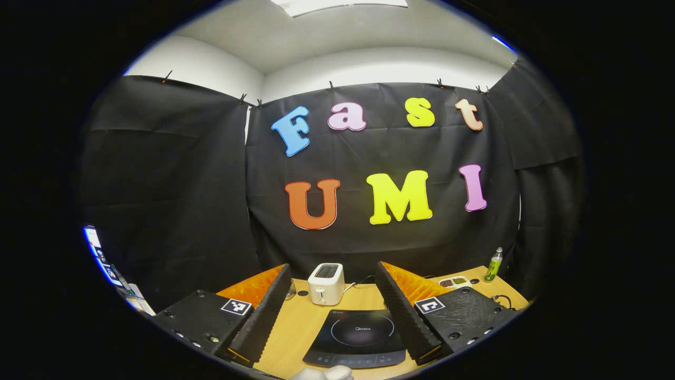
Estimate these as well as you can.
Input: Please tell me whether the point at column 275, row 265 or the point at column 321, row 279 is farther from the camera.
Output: the point at column 275, row 265
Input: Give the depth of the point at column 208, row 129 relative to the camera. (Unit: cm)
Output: 65.9 centimetres
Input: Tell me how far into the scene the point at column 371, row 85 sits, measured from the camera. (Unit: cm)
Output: 83.9 centimetres
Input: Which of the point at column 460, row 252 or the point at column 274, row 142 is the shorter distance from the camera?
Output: the point at column 460, row 252
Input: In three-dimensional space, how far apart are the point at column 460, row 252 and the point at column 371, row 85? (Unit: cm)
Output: 121.9 centimetres
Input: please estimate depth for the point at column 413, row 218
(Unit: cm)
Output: 76.0 centimetres
